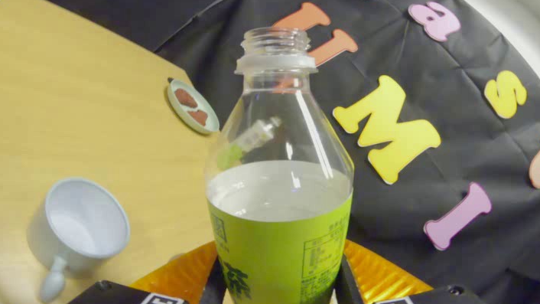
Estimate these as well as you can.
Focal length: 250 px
Prompt: Does the camera see the point at [198, 216] from a shorter distance than the bottle at [278, 229]?
Response: nope

Prompt: Check if the point at [152, 259] is closer to camera than the point at [139, 84].
Response: yep

Prompt: Depth estimate for the point at [237, 280], please.
Response: approximately 10.0 cm

Prompt: The point at [412, 50] — depth?
Response: approximately 77.8 cm

Prompt: What depth would a depth sensor at the camera report for the point at [238, 166]?
Response: approximately 9.1 cm

Prompt: please estimate depth for the point at [232, 106]
Response: approximately 88.5 cm

Prompt: What distance is there between the point at [237, 280] and the point at [238, 166]?
Response: approximately 6.4 cm

